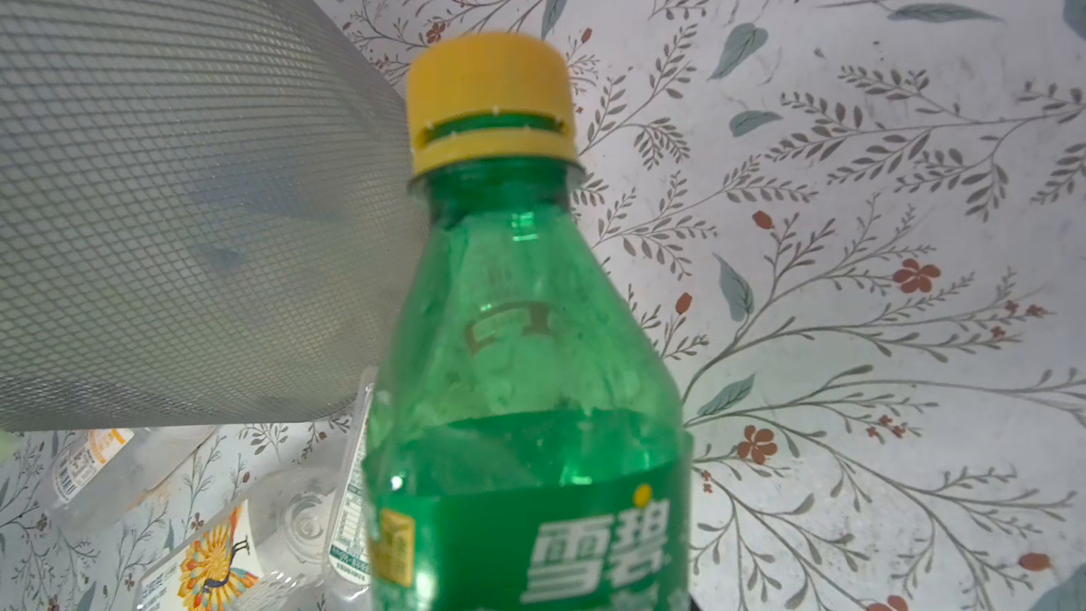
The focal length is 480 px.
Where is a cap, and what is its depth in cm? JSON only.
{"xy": [485, 74], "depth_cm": 7.4}
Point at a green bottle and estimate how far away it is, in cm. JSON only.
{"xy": [565, 605], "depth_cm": 6.0}
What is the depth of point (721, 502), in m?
0.212
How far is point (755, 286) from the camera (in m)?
0.221
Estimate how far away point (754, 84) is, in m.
0.237
